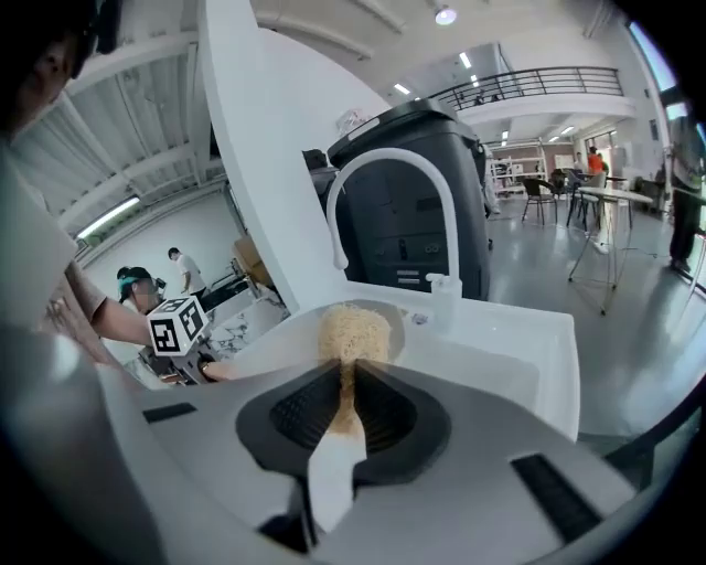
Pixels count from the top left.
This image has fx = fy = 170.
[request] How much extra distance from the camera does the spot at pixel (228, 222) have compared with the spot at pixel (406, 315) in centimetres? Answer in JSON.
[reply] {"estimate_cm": 159.1}
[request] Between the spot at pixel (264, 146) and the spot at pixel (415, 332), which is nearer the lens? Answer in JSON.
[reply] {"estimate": "spot at pixel (415, 332)"}
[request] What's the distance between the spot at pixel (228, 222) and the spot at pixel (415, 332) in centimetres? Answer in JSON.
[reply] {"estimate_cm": 269.0}
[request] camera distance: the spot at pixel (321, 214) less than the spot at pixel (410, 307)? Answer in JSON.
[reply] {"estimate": false}
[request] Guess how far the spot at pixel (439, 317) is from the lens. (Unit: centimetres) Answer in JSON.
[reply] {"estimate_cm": 31.4}
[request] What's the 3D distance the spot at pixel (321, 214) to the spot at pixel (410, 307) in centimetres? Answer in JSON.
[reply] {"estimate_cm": 46.4}
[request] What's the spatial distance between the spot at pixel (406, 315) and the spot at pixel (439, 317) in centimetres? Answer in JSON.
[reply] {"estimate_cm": 10.8}
